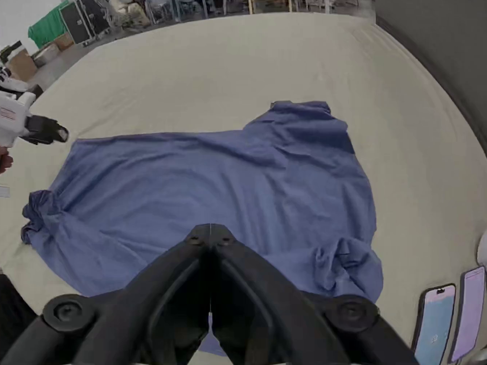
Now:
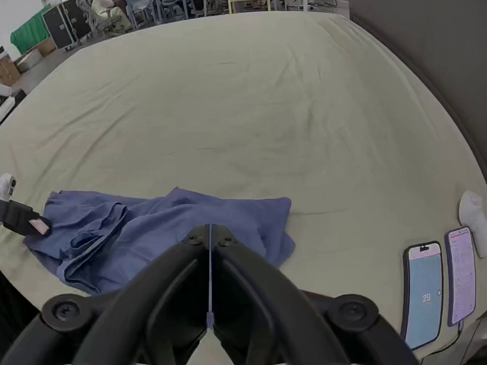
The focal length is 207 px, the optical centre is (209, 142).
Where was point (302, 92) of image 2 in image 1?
[331, 107]
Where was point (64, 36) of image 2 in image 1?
[82, 31]
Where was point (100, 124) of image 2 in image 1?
[114, 132]
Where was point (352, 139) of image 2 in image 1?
[381, 164]
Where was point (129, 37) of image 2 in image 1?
[147, 35]
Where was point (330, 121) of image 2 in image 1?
[359, 143]
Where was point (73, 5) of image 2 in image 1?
[91, 1]
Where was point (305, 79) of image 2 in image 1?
[333, 91]
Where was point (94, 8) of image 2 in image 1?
[111, 4]
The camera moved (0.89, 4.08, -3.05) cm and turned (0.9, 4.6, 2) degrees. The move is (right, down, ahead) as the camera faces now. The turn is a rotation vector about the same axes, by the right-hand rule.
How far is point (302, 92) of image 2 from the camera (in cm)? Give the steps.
In image 1: (331, 107)
Lens distortion: too large to triangulate
Depth by eye ≈ 45.3 cm
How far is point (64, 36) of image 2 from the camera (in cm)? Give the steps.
In image 1: (82, 31)
Lens distortion: too large to triangulate
Depth by eye ≈ 390.4 cm
